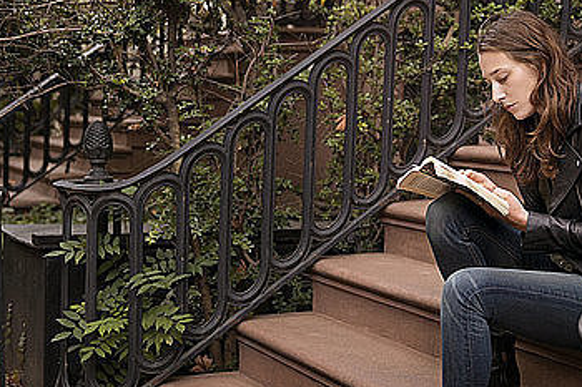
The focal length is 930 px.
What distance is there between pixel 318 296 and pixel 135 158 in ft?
11.0

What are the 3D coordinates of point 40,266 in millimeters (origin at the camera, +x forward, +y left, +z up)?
(4082, 1102, -322)

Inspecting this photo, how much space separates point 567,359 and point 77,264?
2.04m

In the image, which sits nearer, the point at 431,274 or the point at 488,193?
the point at 488,193

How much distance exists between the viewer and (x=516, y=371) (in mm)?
2995

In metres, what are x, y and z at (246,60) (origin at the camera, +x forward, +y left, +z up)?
(5.38, 0.26, 0.77)

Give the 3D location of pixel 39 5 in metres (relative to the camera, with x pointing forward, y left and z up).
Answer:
(4.90, 1.34, 1.00)

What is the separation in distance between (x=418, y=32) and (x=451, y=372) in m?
2.82

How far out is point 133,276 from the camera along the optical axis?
12.6 ft

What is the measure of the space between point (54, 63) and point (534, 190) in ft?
10.1

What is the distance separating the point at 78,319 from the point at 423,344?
142 cm

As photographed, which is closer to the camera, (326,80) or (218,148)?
(218,148)

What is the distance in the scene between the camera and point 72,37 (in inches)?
194

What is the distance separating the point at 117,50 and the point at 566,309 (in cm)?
310

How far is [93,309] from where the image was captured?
3.85 metres

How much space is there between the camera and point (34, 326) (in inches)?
166

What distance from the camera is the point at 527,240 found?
2814mm

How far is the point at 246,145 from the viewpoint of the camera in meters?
5.00

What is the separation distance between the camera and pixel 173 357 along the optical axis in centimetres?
402

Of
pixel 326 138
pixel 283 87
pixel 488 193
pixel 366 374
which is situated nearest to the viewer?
pixel 488 193

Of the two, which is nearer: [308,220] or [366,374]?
[366,374]

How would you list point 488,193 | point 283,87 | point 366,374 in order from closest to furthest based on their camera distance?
1. point 488,193
2. point 366,374
3. point 283,87

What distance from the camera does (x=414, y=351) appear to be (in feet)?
12.0
